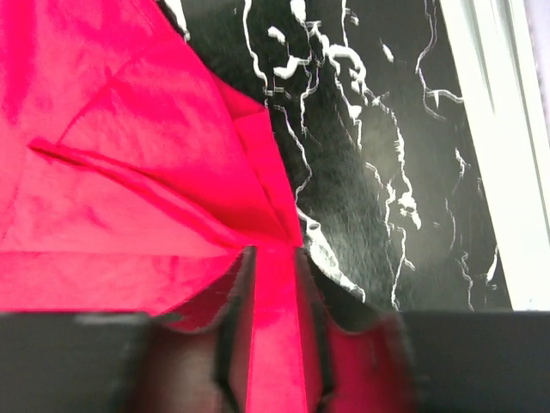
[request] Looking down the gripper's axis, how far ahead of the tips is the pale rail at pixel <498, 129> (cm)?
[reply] 9.8 centimeters.
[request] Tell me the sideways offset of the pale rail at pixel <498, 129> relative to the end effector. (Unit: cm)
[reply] Right: 14.6 centimeters.
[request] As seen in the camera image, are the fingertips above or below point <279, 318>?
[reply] Above.
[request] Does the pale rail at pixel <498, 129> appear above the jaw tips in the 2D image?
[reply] Yes.
